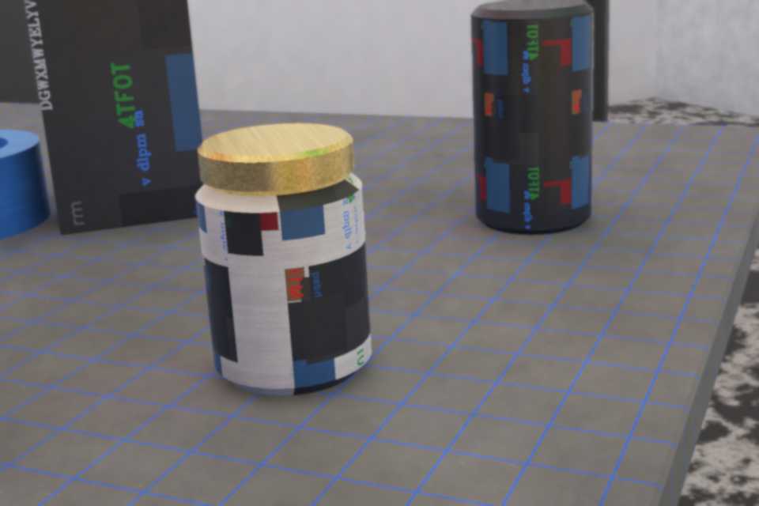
Which has the lower depth value, the can near column 533, row 115 or the jar near column 284, row 257? Answer in a sentence.
=> Measured from the camera, the closer of the can near column 533, row 115 and the jar near column 284, row 257 is the jar.
Which has the lower depth value, the spot at pixel column 469, row 100 or the spot at pixel column 481, row 164? Answer in a sentence.
=> Measured from the camera, the closer of the spot at pixel column 469, row 100 and the spot at pixel column 481, row 164 is the spot at pixel column 481, row 164.
Which has the lower depth value, the spot at pixel column 246, row 327 or the spot at pixel column 538, row 125? Answer in a sentence.
=> Measured from the camera, the closer of the spot at pixel column 246, row 327 and the spot at pixel column 538, row 125 is the spot at pixel column 246, row 327.
